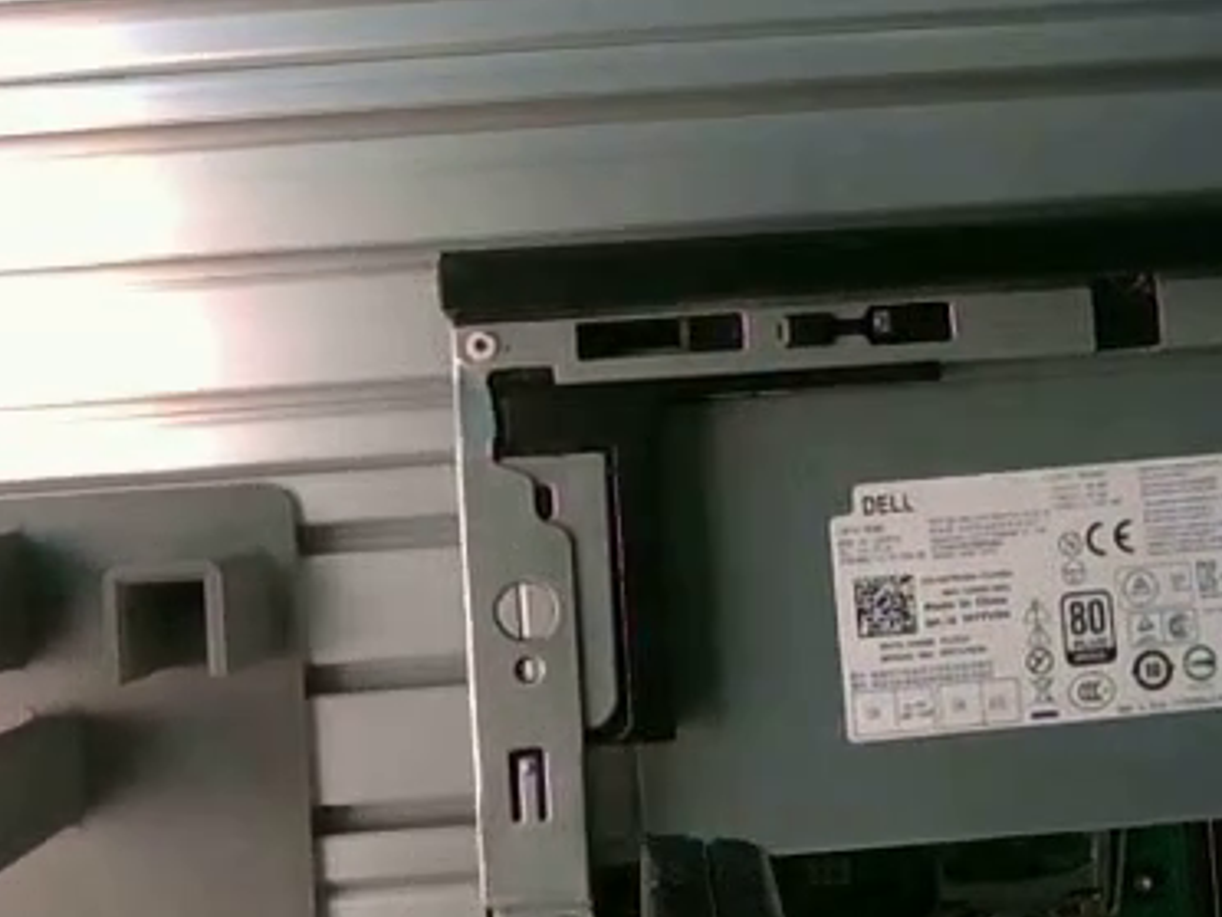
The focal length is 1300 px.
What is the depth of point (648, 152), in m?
0.380
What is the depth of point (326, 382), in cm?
37.4
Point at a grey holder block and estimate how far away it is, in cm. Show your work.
Location: (188, 612)
Endpoints: (103, 628), (276, 610)
Size in pixels = sqrt((276 - 103)^2 + (628 - 610)^2) = 174 px
True size: about 4.7 cm
Distance from the camera = focal length * true size / size in pixels = 1300 * 4.7 / 174 = 35.1 cm
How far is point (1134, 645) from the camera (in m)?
0.216
